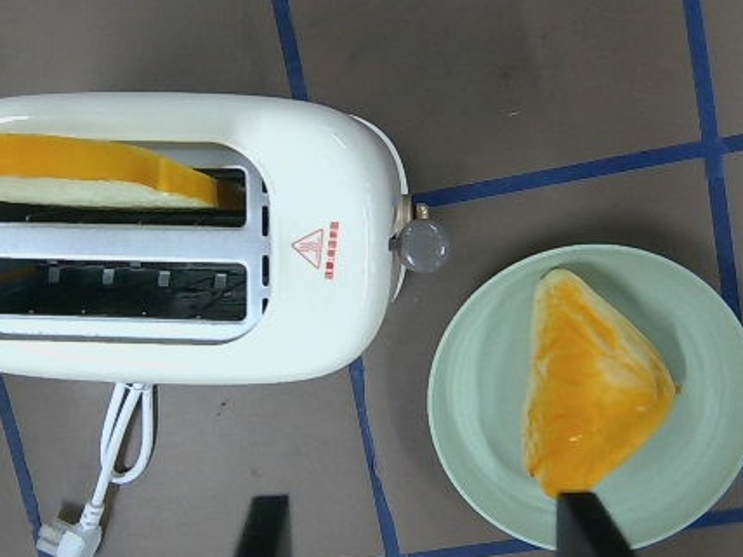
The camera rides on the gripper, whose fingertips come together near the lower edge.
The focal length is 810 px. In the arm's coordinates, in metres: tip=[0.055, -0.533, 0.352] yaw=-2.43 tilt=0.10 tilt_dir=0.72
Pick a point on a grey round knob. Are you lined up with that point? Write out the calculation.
Grey round knob: at (422, 240)
Spot straight below the gripper: (437, 271)
Error right in the image ≈ -0.006 m
Error up in the image ≈ 0.036 m
Image right, in the arm's axes = (cos(yaw), sin(yaw)) = (cos(-2.43), sin(-2.43)) = (-0.757, -0.653)
Image up, in the arm's axes = (-sin(yaw), cos(yaw)) = (0.653, -0.757)
Move = error right × image right + error up × image up = -0.006 × (-0.757, -0.653) + 0.036 × (0.653, -0.757) = (0.028, -0.023) m
New position = tip + move = (0.055, -0.533) + (0.028, -0.023) = (0.083, -0.556) m
Length of the move = √(0.028² + (-0.023)²) = 0.036 m
Lined up (within 0.02 m)? 0.036 ≥ 0.02, so no
